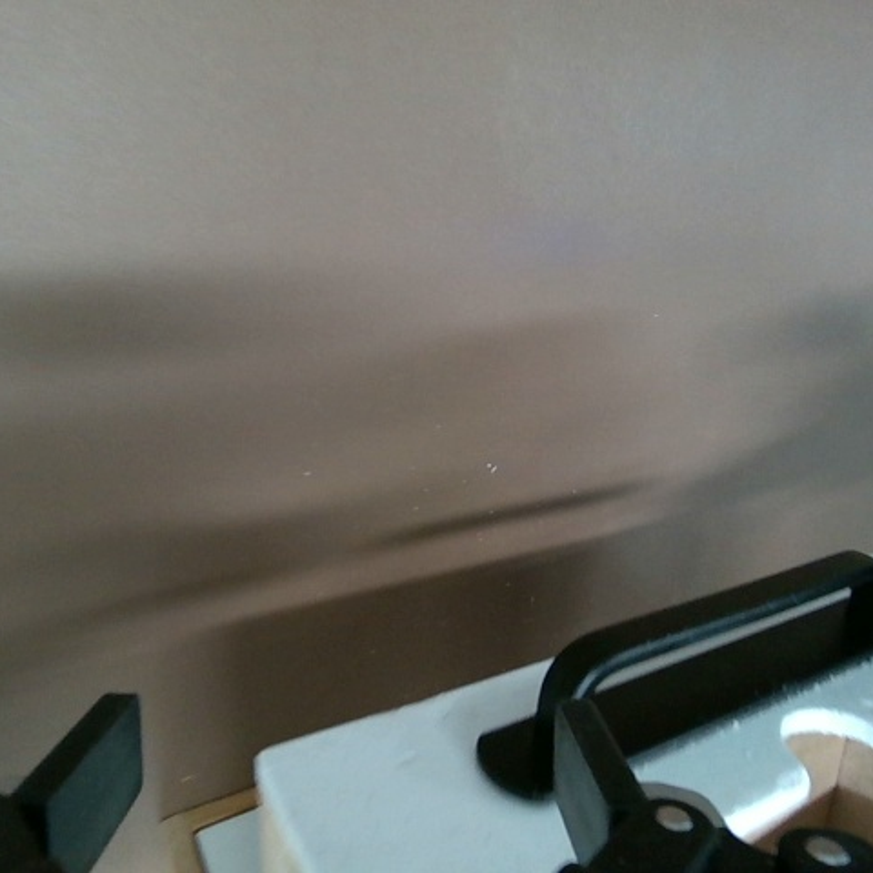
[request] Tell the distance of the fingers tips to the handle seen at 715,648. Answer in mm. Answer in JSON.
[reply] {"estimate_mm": 153}
